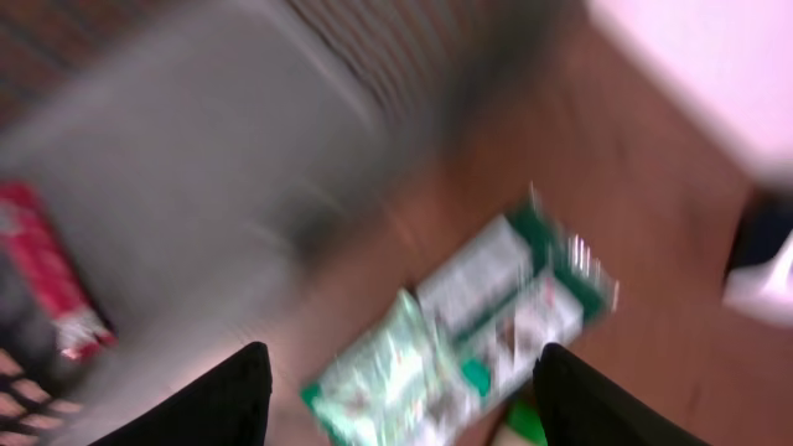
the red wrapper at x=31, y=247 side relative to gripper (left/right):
left
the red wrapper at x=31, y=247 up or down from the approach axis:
down
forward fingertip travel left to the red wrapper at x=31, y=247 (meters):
0.21
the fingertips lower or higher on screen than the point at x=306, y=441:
higher
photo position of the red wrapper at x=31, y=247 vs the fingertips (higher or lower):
higher
